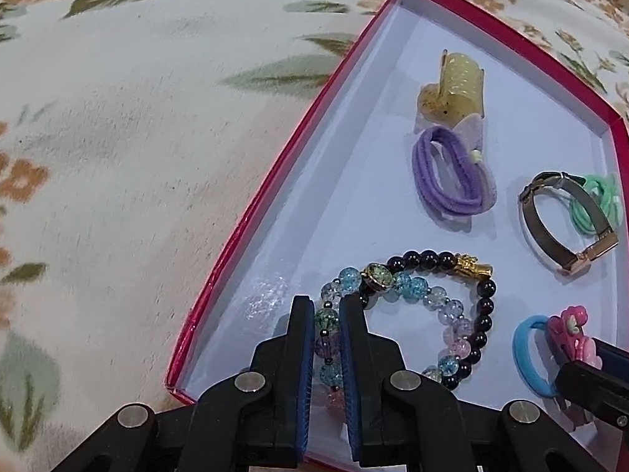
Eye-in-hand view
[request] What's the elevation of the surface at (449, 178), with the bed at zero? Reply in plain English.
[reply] Its height is 0.0 centimeters.
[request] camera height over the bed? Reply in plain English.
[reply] The camera is at 14.7 centimeters.
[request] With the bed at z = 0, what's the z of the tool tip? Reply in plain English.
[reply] The drop is 1.6 centimeters.
